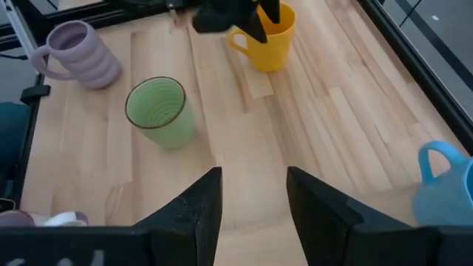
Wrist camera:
**gripper has to go right for the light blue mug at (442, 202)?**
Yes.

**Tell me how much farther the gripper must advance to line up with the light blue mug at (442, 202). Use a full sentence.**
Along the gripper's pointing direction, the light blue mug at (442, 202) lies ahead of the fingertips by 109 mm.

